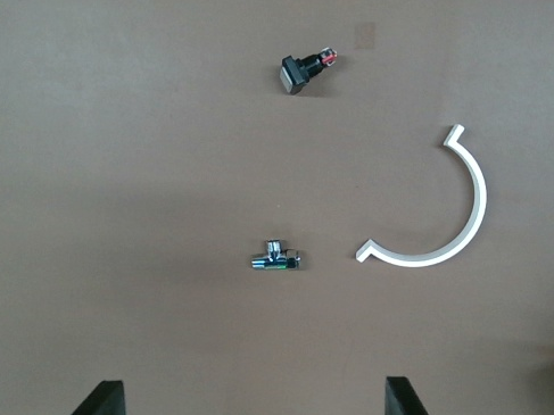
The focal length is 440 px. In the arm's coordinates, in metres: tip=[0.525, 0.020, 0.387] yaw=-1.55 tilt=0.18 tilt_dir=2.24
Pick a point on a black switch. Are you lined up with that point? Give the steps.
Black switch: pixel (298, 68)
Where the gripper would land: (323, 209)
Offset right in the picture ~ -0.024 m
Offset up in the picture ~ 0.162 m
Picture right, in the arm's axes = (cos(yaw), sin(yaw)) = (cos(-1.55), sin(-1.55)) = (0.021, -1.000)
Picture up, in the arm's axes = (-sin(yaw), cos(yaw)) = (1.000, 0.021)
Move = offset right * picture right + offset up * picture up = -0.024 * (0.021, -1.000) + 0.162 * (1.000, 0.021) = (0.161, 0.027) m
Goal = tip + move = (0.525, 0.020) + (0.161, 0.027) = (0.686, 0.047) m
Distance to move = sqrt(0.161**2 + 0.027**2) = 0.163 m
Lined up (within 0.02 m)? 0.163 >= 0.02, so no
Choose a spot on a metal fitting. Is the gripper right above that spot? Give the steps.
Metal fitting: pixel (278, 257)
Where the gripper would land: (323, 209)
Offset right in the picture ~ -0.056 m
Offset up in the picture ~ -0.058 m
Picture right, in the arm's axes = (cos(yaw), sin(yaw)) = (cos(-1.55), sin(-1.55)) = (0.021, -1.000)
Picture up, in the arm's axes = (-sin(yaw), cos(yaw)) = (1.000, 0.021)
Move = offset right * picture right + offset up * picture up = -0.056 * (0.021, -1.000) + (-0.058) * (1.000, 0.021) = (-0.059, 0.055) m
Goal = tip + move = (0.525, 0.020) + (-0.059, 0.055) = (0.466, 0.075) m
Distance to move = sqrt((-0.059)**2 + 0.055**2) = 0.081 m
Lined up (within 0.02 m)? 0.081 >= 0.02, so no
